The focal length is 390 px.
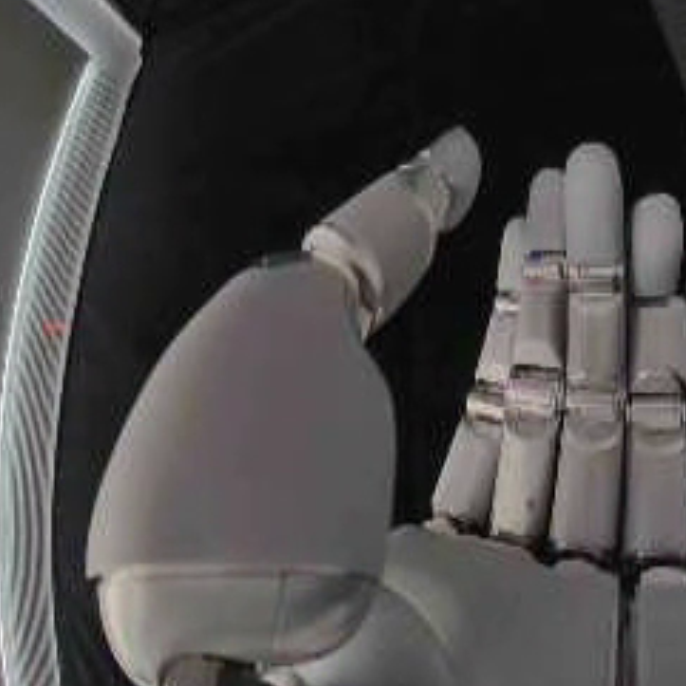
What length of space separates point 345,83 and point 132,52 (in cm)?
138.8

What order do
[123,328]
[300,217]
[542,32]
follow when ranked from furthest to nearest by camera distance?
[123,328] → [300,217] → [542,32]

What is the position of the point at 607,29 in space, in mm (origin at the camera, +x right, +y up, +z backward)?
(459, 453, -494)

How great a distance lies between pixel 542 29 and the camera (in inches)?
22.49

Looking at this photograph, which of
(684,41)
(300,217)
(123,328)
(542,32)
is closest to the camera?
(684,41)

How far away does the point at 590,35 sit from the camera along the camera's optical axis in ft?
1.68

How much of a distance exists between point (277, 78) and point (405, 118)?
444 mm

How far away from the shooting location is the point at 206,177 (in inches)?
41.07

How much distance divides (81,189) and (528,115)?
1.76 metres

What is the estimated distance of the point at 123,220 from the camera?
4.314 feet

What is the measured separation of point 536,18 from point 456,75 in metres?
0.19

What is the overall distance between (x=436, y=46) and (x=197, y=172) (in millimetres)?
732

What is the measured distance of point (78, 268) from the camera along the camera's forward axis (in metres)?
1.51

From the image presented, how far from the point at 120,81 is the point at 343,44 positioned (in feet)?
4.28

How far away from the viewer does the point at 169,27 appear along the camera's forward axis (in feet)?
4.78

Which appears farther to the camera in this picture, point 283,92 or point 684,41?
point 283,92

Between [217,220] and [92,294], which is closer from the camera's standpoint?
[217,220]

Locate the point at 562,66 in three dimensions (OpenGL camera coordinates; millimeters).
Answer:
(375, 393, -540)

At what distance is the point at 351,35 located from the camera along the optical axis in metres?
0.83

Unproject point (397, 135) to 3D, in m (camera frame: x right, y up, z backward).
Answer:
(0.100, 0.328, -0.715)

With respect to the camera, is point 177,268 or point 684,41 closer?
point 684,41

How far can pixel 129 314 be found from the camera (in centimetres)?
117.7

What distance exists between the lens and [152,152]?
127.7cm
